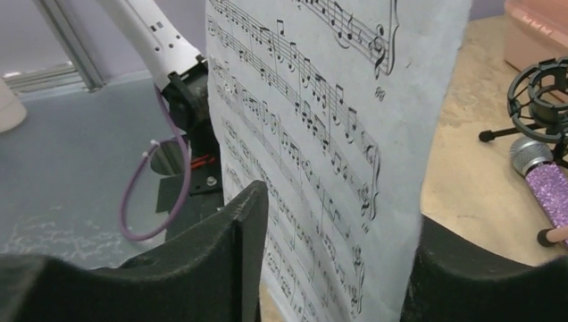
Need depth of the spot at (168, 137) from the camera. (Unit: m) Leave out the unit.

0.679

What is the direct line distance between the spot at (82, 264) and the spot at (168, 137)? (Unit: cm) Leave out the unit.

23.7

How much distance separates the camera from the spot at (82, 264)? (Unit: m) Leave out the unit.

0.530

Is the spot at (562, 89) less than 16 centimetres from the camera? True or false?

False

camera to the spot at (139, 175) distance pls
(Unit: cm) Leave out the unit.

62.8

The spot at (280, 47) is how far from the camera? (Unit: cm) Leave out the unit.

13.8

